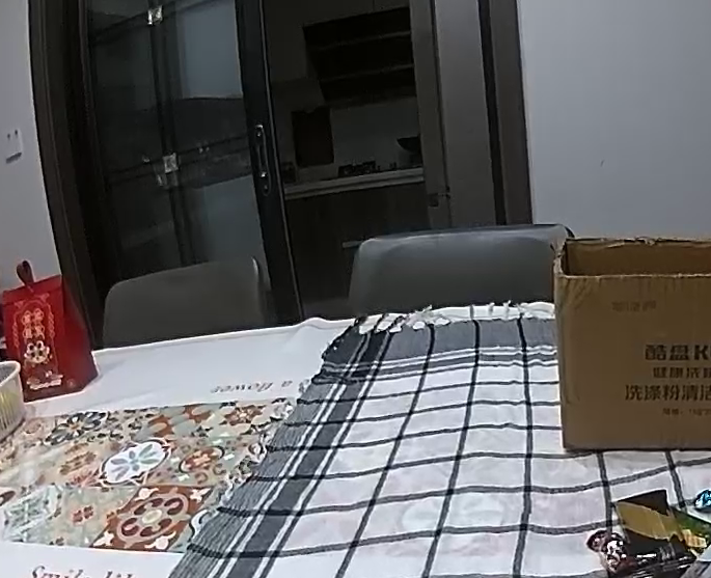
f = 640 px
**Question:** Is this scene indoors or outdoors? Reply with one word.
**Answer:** Indoors

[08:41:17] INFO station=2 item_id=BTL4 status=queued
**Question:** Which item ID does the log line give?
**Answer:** The item ID is BTL4.

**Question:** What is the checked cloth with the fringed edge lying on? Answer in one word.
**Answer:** Table

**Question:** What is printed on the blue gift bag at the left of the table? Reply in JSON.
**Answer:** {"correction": "The gift bag at the left is red, not blue", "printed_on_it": "gold-coloured decoration"}

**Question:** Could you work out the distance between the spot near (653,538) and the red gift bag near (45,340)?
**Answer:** 36.5 in

